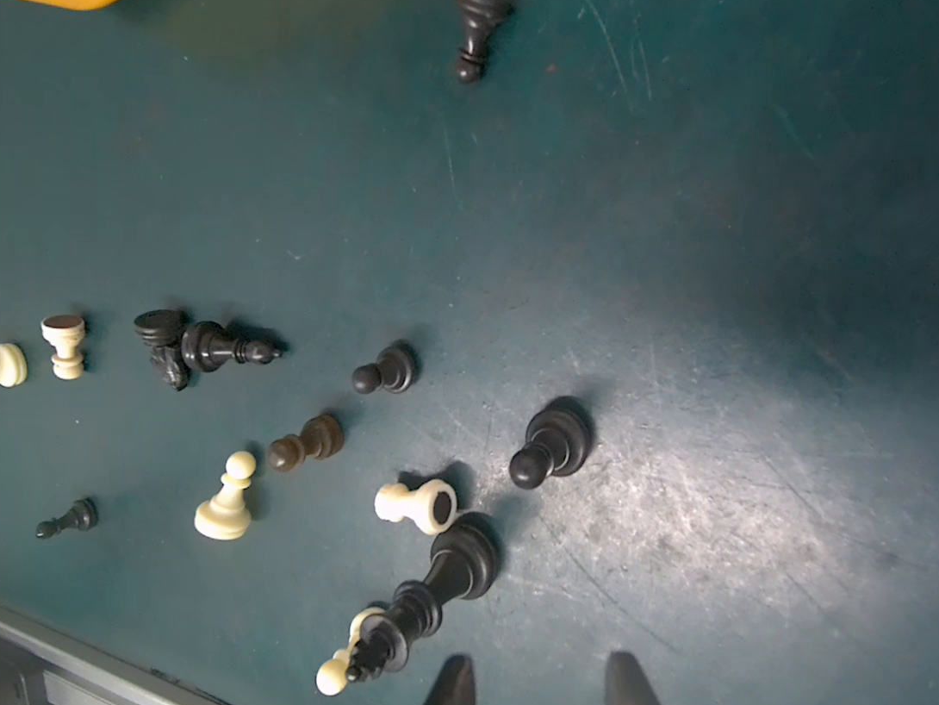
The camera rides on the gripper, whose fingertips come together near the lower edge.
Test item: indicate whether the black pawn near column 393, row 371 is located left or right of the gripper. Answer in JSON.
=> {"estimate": "left"}
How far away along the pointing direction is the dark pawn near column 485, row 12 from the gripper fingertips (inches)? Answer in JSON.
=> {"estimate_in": 5}
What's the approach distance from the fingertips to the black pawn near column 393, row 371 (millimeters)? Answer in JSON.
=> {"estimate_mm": 121}
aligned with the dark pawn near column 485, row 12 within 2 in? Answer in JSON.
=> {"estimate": false}
